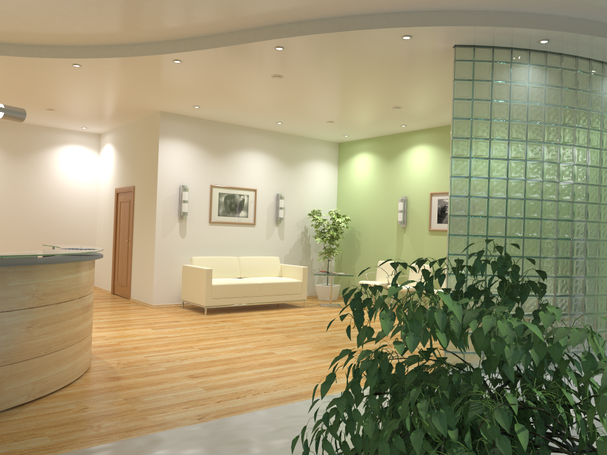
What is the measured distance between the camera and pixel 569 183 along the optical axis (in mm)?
5569

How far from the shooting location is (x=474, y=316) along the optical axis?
0.51 meters

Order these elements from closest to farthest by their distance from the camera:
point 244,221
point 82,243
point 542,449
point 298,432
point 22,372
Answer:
point 542,449 → point 298,432 → point 22,372 → point 244,221 → point 82,243

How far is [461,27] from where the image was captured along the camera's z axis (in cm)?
493

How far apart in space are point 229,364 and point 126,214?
18.5ft

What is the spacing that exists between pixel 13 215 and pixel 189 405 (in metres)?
8.16

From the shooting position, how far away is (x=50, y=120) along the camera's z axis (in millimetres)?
10120

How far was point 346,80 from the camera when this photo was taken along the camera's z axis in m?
6.76

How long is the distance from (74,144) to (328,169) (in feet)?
17.7

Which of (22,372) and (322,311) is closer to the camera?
(22,372)

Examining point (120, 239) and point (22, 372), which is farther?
point (120, 239)

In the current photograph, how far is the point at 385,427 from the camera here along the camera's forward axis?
0.55m

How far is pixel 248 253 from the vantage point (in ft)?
33.0

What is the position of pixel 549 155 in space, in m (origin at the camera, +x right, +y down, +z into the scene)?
(2.58, -0.75, 5.50)

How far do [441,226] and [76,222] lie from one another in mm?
7512

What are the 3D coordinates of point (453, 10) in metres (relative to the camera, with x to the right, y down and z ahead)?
(1.40, -2.03, 4.91)

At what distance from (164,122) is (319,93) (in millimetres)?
3010

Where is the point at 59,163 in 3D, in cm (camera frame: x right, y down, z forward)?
(-508, -134, 1094)

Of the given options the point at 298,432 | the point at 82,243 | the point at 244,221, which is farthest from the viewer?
the point at 82,243

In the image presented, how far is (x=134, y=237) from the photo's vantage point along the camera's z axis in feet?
31.7

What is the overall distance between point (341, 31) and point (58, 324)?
369 centimetres

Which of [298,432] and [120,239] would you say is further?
[120,239]

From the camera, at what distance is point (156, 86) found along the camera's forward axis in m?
7.38
